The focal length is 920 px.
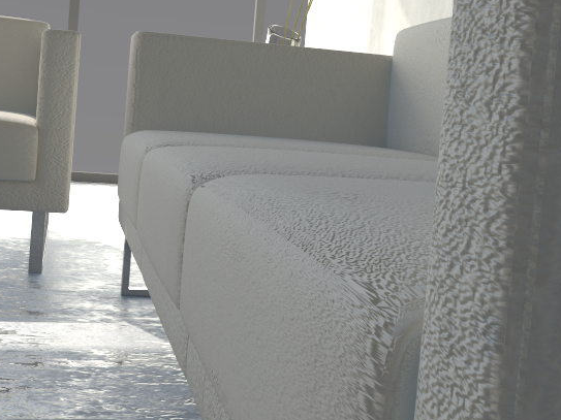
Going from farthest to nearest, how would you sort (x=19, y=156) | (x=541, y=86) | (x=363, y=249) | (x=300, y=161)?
(x=19, y=156) → (x=300, y=161) → (x=363, y=249) → (x=541, y=86)

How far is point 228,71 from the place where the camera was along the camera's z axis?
80.3 inches

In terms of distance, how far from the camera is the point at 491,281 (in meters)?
0.29

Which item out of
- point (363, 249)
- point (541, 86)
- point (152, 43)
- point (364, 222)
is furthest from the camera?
point (152, 43)

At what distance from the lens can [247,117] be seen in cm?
206

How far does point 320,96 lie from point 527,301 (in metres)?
1.84

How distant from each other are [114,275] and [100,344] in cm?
66

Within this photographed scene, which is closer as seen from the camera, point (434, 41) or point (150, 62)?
point (434, 41)

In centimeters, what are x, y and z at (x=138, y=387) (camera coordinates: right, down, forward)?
(-22, 27, 141)

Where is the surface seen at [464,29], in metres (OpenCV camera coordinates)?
(0.06, -0.06, 0.31)

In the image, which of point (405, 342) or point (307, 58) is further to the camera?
point (307, 58)

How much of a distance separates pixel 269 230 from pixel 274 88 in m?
1.53

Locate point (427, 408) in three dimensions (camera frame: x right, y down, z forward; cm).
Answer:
(5, 7, 33)

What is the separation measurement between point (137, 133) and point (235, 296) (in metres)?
1.24

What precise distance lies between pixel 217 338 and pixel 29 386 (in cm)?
81

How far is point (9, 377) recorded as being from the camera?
141cm

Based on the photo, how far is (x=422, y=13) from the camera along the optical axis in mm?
2572

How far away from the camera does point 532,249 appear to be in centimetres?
28

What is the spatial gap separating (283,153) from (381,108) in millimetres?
943

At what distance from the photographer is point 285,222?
1.82 ft

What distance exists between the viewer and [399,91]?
204cm

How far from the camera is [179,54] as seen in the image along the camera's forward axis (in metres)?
2.01

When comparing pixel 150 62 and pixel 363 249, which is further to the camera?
pixel 150 62
